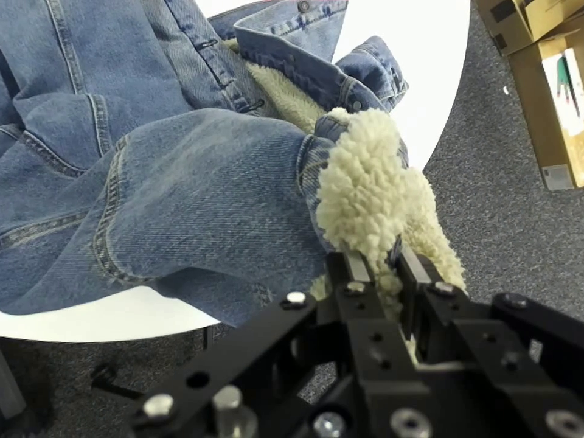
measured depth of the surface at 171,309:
0.610 m.
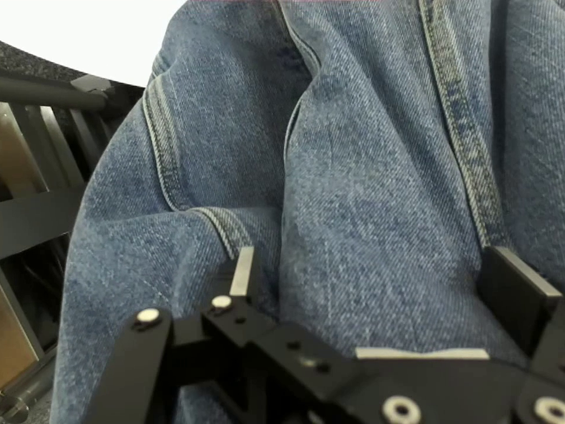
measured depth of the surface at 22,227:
0.646 m.
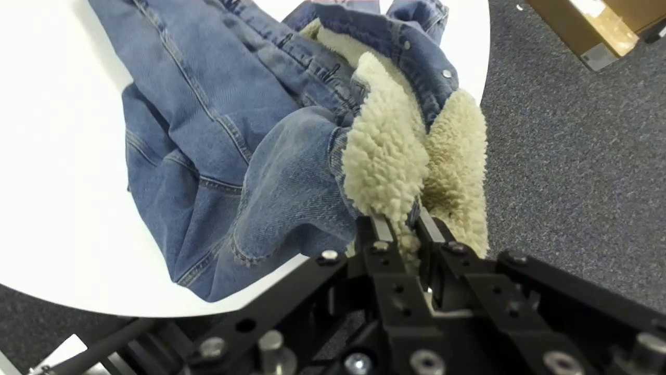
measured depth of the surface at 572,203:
1.572 m.
